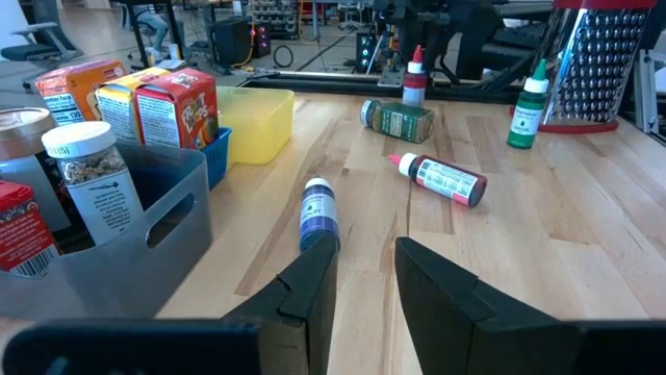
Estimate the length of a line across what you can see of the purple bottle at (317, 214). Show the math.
Actual span: about 3.4 cm
Edge pixels: (300, 214), (336, 214)
Span in the image = 336 - 300 = 36 px
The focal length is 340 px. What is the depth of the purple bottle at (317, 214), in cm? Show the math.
Depth = focal length * actual span / span in the image = 340 * 3.4 / 36 = 32.1 cm
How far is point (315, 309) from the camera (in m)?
0.064
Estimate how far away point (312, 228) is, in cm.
28.7
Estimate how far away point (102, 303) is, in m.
0.218
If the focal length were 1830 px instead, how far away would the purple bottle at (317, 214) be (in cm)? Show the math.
Depth = focal length * actual span / span in the image = 1830 * 3.4 / 36 = 172.8 cm
